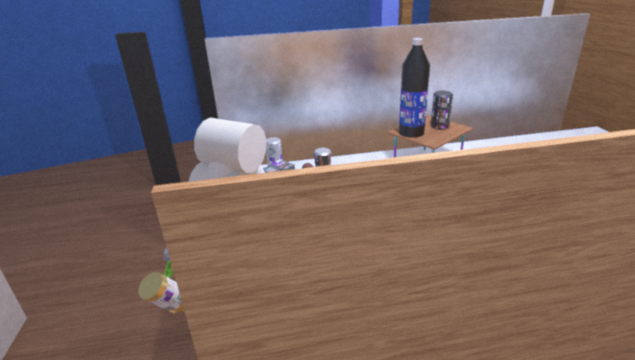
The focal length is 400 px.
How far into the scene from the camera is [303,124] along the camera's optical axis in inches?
65.75

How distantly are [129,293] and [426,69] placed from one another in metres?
1.81

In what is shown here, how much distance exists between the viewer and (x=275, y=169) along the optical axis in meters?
1.10

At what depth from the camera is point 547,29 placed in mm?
1645

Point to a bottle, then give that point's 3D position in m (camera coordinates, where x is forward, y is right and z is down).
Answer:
(414, 91), at (1.253, 0.307, -0.279)

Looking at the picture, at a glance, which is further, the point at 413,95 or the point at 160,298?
the point at 413,95

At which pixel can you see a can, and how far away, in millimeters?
(441,109), 1342 millimeters

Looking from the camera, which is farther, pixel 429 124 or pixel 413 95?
pixel 429 124

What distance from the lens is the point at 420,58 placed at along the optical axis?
1216mm

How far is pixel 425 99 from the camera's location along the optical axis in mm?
1278

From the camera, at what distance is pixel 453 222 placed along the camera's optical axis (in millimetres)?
690

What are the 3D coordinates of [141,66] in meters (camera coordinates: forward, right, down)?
(2.648, -1.155, -0.747)

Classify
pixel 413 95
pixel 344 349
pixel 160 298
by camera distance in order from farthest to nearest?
pixel 413 95 > pixel 344 349 > pixel 160 298

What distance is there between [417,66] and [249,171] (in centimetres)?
67.2

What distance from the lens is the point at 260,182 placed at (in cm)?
59.0

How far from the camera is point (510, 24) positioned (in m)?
1.61

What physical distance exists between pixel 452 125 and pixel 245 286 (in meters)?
1.01

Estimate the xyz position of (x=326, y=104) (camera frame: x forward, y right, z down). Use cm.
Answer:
(164.3, 3.5, -31.1)

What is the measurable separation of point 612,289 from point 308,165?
2.960ft
